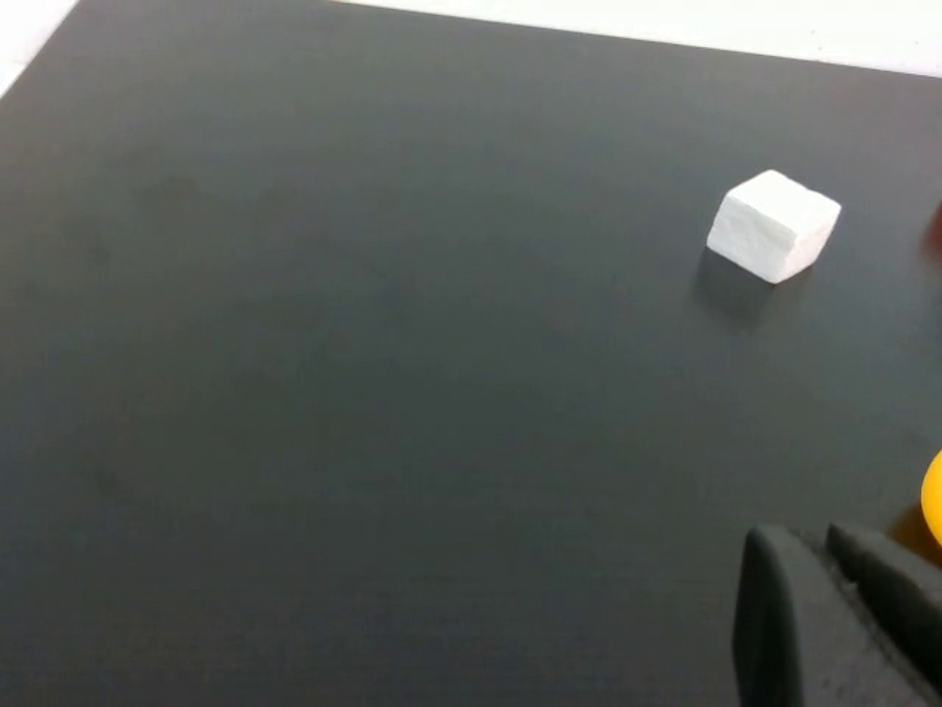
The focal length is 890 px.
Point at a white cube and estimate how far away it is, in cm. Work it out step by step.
Pixel: (773, 224)
Edge pixels: (721, 201), (821, 252)
Apparent size = √((821 - 721)² + (252 - 201)²) = 112 px
Actual size ≈ 4.8 cm
Distance from the camera = focal length × actual size / apparent size = 890 × 4.8 / 112 = 38.1 cm
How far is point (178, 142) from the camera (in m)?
0.390
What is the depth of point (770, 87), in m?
0.548
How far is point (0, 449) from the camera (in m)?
0.244
